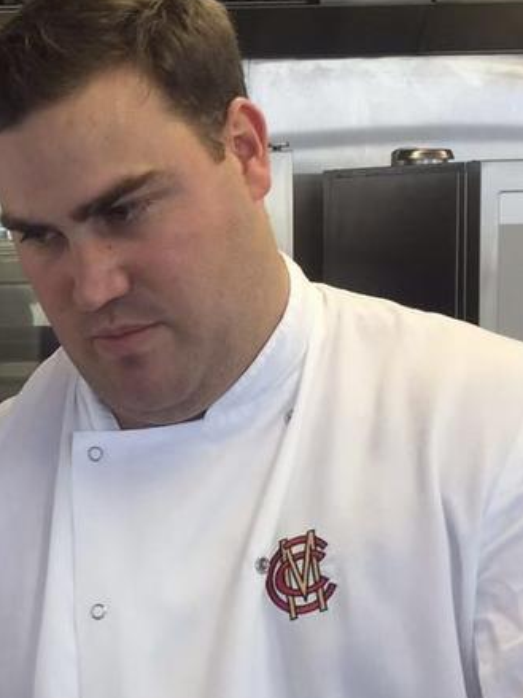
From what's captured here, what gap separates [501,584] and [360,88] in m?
2.16

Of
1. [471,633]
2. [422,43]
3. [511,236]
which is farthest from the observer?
[422,43]

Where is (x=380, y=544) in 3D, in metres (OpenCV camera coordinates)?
(0.11, 0.17, 1.29)

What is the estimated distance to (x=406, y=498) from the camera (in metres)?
1.30

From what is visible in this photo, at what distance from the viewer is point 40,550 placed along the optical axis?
55.0 inches

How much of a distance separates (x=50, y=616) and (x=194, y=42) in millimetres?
534

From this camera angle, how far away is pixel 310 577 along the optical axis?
1.30 metres

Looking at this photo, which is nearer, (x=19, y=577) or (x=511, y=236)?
(x=19, y=577)

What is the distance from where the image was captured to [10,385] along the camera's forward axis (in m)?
2.71

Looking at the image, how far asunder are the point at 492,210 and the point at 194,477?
134 centimetres

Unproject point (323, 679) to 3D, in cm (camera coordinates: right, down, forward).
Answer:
(5, 29, 128)

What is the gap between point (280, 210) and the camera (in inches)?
105

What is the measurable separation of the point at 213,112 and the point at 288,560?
1.33ft

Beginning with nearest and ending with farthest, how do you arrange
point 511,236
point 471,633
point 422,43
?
point 471,633 < point 511,236 < point 422,43

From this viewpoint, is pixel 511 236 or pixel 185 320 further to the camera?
pixel 511 236

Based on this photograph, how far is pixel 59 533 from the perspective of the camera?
138cm

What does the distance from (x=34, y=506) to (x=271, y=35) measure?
1.97 metres

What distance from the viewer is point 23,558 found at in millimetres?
1400

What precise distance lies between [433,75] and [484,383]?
2.06 meters

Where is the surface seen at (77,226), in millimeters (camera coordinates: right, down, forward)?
(-159, -106, 1257)

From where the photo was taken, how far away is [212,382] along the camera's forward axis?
1.35 metres

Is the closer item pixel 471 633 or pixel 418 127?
pixel 471 633

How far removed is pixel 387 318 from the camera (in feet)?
4.76
